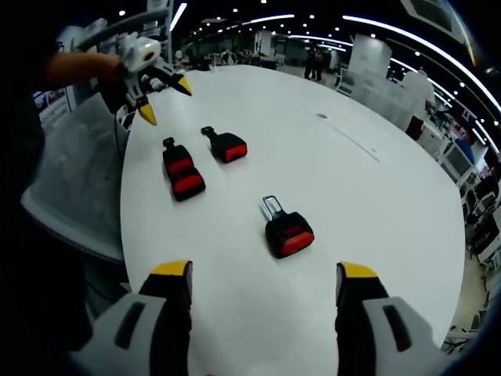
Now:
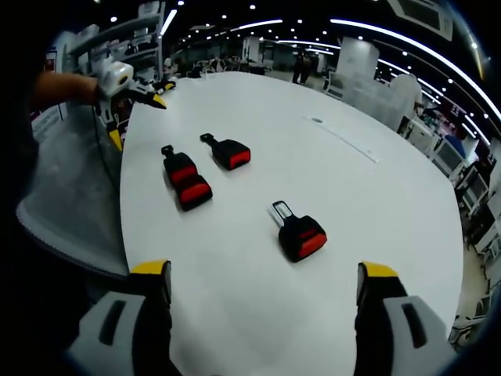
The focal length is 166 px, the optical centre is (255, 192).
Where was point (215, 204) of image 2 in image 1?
[208, 197]
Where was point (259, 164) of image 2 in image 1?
[256, 158]
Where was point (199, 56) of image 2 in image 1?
[210, 48]
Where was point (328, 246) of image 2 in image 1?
[315, 245]
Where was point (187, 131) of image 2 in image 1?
[190, 123]
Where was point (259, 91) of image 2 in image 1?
[266, 85]
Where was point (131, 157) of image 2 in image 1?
[134, 148]
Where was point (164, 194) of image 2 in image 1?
[162, 185]
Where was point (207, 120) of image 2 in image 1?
[211, 112]
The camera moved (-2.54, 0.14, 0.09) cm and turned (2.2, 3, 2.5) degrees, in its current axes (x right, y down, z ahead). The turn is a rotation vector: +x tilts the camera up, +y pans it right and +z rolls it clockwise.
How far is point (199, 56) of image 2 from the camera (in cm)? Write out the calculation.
In image 1: (210, 48)
Lens distortion: too large to triangulate
Estimated depth ≈ 337.9 cm
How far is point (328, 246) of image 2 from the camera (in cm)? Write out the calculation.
In image 1: (315, 245)
Lens distortion: too large to triangulate
Estimated depth ≈ 20.2 cm
